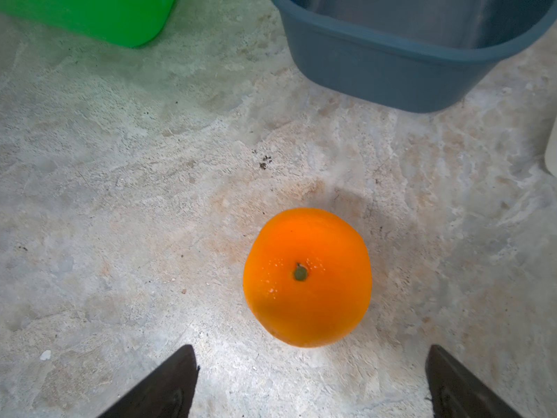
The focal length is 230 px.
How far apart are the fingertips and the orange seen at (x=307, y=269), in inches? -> About 1.5 in.
